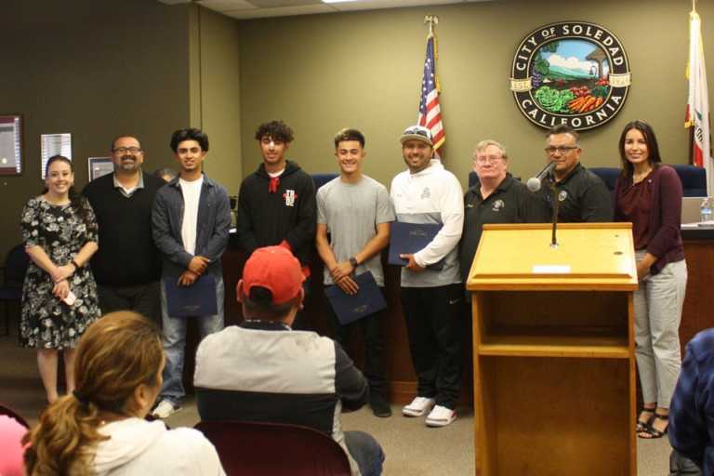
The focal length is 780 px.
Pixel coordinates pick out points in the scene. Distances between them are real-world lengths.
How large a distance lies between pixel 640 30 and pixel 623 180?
3666 millimetres

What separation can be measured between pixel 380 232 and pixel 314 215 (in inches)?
16.4

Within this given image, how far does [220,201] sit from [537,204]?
180 cm

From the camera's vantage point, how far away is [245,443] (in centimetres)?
190

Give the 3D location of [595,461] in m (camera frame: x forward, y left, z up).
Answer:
(2.96, -0.90, -0.84)

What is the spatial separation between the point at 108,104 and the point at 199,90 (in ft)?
2.91

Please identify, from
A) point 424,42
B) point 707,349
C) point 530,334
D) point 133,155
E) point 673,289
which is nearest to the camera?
point 707,349

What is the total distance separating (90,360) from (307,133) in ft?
22.1

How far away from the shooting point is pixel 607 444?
2941 millimetres

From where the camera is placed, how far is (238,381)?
2.03m

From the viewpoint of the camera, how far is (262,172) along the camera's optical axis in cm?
460

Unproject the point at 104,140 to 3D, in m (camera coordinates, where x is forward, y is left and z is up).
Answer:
(7.52, 2.42, 0.93)

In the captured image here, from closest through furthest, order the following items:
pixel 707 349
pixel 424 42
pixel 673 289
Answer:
pixel 707 349 < pixel 673 289 < pixel 424 42

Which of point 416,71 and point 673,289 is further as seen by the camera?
point 416,71

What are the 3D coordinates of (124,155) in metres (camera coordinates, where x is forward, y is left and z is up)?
(4.51, 1.34, 0.47)

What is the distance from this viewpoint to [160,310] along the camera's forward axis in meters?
4.63

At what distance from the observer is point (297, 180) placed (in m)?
4.53

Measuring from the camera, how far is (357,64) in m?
7.89

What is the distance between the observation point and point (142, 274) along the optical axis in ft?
14.8

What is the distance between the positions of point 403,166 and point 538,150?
1.32 m

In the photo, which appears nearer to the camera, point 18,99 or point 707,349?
point 707,349

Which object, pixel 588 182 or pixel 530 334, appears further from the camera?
pixel 588 182

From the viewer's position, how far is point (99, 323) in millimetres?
1519
